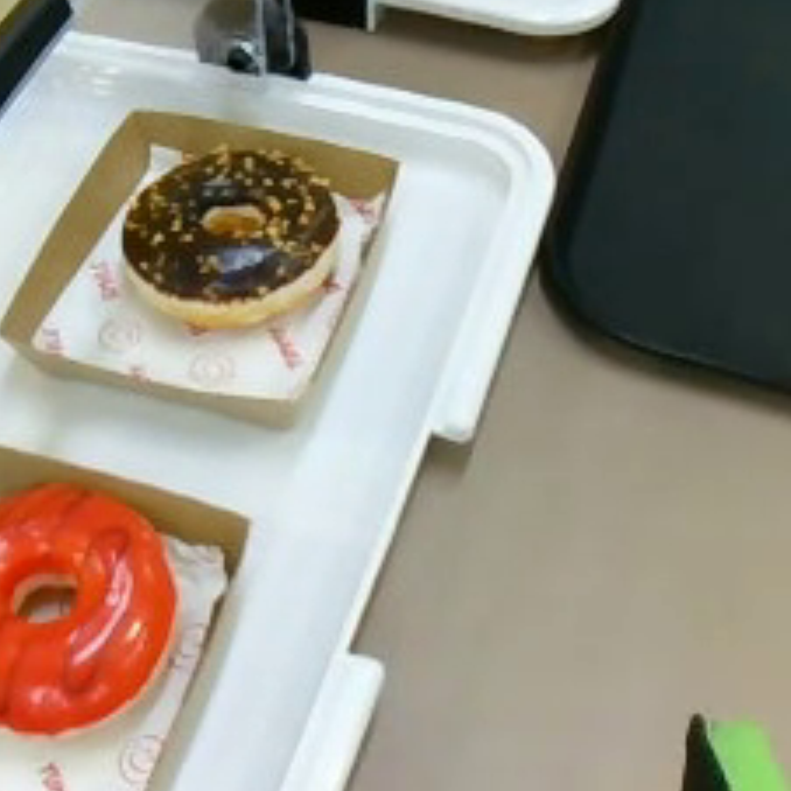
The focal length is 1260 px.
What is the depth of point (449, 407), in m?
0.481
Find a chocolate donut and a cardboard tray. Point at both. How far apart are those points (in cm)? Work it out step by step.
Chocolate donut: at (232, 232), depth ≈ 53.0 cm
Cardboard tray: at (365, 176), depth ≈ 55.7 cm
Gap in the image plane ≈ 6.6 cm
Depth gap = 55.7 - 53.0 = 2.7 cm
Straight-line distance = √(gap in the image plane² + depth gap²) = √(6.6² + 2.7²) = 7.1 cm
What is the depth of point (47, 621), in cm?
44.1
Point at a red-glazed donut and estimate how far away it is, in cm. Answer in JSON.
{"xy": [33, 677], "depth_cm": 41.3}
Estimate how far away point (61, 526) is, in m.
0.441
